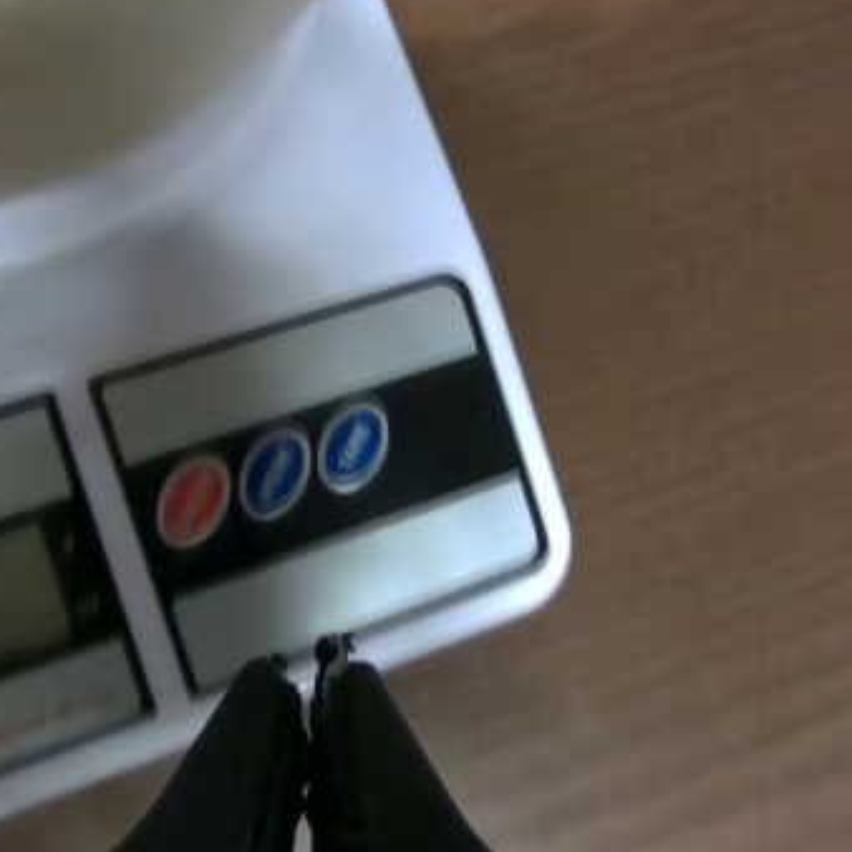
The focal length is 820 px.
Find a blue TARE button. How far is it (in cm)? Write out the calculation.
Location: (276, 472)
Opposite edges: (276, 432), (276, 518)
Size in the image = 518 - 432 = 86 px
Physical size ≈ 1.5 cm
Distance = focal length * physical size / size in the image = 820 * 1.5 / 86 = 14.3 cm
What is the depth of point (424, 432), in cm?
14.5
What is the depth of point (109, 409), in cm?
13.6
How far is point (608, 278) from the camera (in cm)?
17.3
